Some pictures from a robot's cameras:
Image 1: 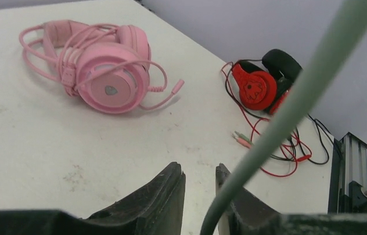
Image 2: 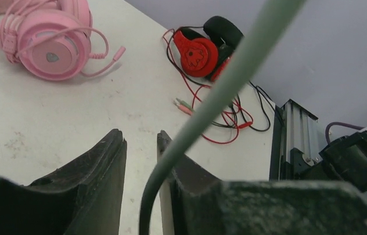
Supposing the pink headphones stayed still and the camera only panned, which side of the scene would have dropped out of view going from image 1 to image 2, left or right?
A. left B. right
A
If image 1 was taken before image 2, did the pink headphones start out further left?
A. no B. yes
A
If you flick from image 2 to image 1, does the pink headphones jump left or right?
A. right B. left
A
